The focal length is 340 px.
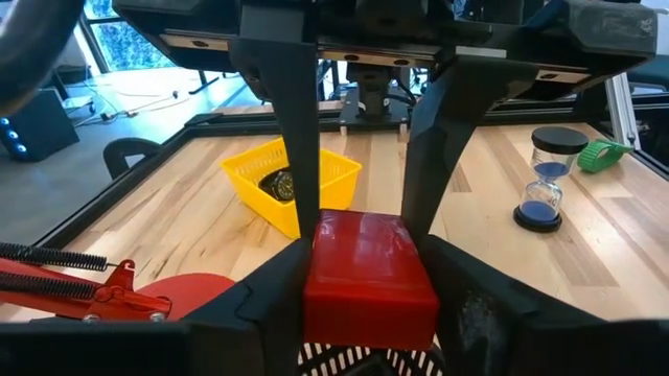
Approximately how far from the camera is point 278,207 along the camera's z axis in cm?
34.7

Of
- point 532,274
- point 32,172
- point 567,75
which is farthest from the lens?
point 32,172

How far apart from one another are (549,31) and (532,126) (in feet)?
1.744

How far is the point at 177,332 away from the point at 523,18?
6.16 inches

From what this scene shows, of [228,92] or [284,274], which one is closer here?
[284,274]

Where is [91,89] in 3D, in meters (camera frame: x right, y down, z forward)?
(-3.096, -1.287, 4.224)

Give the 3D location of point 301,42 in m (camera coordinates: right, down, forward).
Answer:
(-0.012, -0.050, 0.114)

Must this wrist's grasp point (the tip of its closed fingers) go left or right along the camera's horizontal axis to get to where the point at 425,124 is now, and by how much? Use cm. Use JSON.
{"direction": "right", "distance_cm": 2.4}

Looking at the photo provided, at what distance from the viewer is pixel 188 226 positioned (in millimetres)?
419

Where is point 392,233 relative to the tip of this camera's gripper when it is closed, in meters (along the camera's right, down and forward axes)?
(0.009, -0.004, 0.008)

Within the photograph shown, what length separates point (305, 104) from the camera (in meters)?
0.118

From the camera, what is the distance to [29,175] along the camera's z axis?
2.649 meters

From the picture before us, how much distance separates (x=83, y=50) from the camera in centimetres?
441.4

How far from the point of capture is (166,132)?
317.5cm

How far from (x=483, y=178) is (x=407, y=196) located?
0.357m

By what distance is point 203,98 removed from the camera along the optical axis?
3751 mm

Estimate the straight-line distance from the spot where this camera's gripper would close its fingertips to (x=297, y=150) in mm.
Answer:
44

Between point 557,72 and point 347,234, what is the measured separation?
103 mm

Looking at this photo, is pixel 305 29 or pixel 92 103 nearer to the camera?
pixel 305 29

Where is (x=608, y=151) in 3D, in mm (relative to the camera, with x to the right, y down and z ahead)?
(353, -51, 433)

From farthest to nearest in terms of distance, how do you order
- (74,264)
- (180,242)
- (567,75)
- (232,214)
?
1. (232,214)
2. (180,242)
3. (74,264)
4. (567,75)

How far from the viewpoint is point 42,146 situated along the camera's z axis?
9.531 ft

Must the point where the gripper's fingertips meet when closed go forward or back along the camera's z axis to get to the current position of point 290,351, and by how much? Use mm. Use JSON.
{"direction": "back", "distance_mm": 30}

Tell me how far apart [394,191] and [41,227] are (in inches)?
95.85

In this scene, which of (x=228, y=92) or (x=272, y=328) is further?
(x=228, y=92)

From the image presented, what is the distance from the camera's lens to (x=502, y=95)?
11.5 centimetres

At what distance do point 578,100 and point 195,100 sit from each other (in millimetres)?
3817
